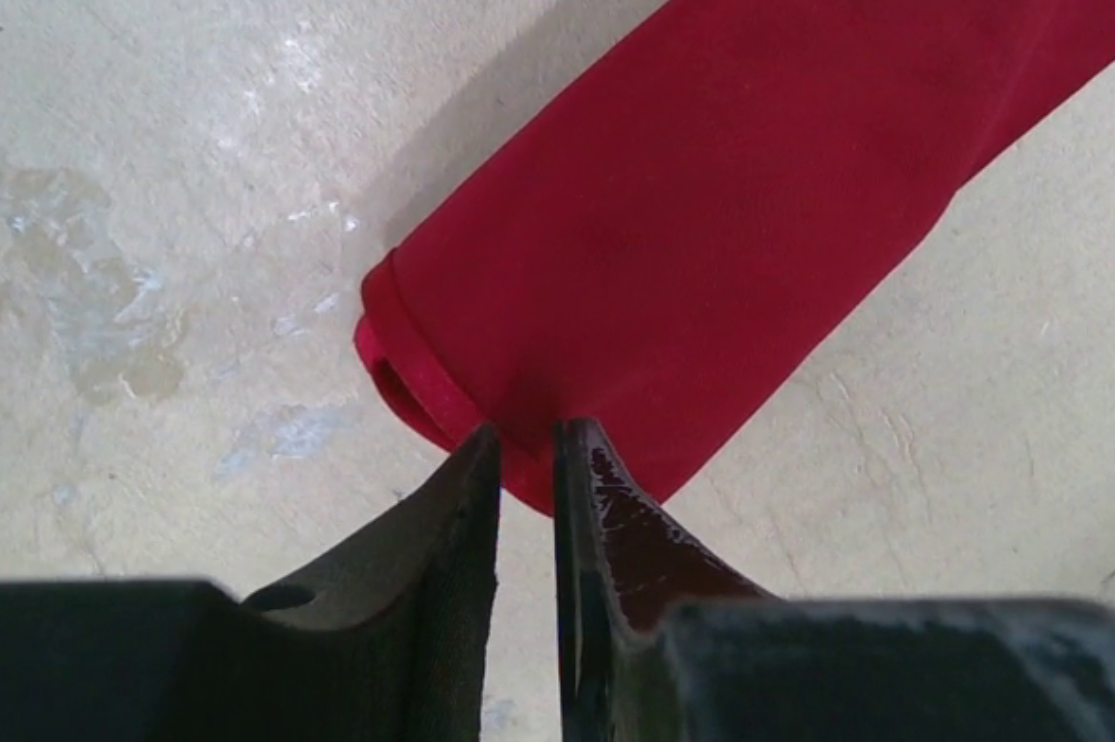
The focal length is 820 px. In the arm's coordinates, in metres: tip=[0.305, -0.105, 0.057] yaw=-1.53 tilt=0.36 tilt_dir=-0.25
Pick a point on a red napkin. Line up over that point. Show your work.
Red napkin: pixel (655, 248)
Where the gripper would land: (536, 400)
Error right in the image ≈ 0.024 m
Error up in the image ≈ 0.027 m
Image right, in the arm's axes = (cos(yaw), sin(yaw)) = (cos(-1.53), sin(-1.53)) = (0.041, -0.999)
Image up, in the arm's axes = (-sin(yaw), cos(yaw)) = (0.999, 0.041)
Move = error right × image right + error up × image up = 0.024 × (0.041, -0.999) + 0.027 × (0.999, 0.041) = (0.028, -0.023) m
Goal = tip + move = (0.305, -0.105) + (0.028, -0.023) = (0.333, -0.128) m
Distance to move = √(0.028² + (-0.023)²) = 0.036 m
Lined up to begin with (within 0.02 m)? 0.036 ≥ 0.02, so no
